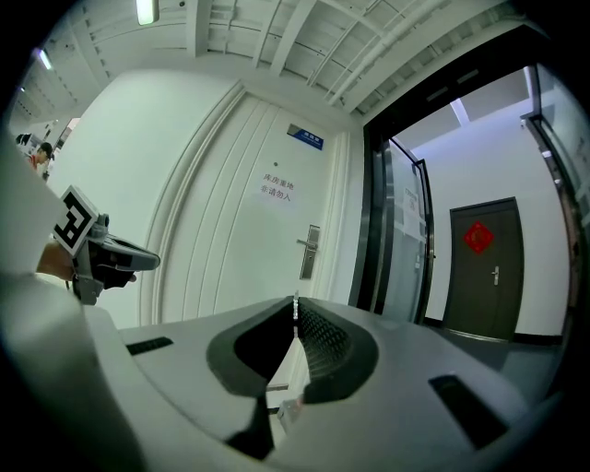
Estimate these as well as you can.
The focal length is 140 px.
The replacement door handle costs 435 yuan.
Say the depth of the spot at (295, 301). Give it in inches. ~4 in
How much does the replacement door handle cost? The replacement door handle costs 435 yuan.
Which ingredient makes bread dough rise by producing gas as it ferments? Yeast
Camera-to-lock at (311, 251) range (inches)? ~33 in
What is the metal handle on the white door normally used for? Opening and closing the door
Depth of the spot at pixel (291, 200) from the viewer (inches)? ~33 in
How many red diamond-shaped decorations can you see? I can see one red diamond-shaped decoration.
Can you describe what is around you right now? I am facing a closed white door with a small blue sign and some printed text on it. To the right, an open glass doorway leads to a dark door with a red decoration. Pipes and beams run across the ceiling, and another device with a black-and-white square marker is on the left.
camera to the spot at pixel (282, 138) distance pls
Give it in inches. ~33 in
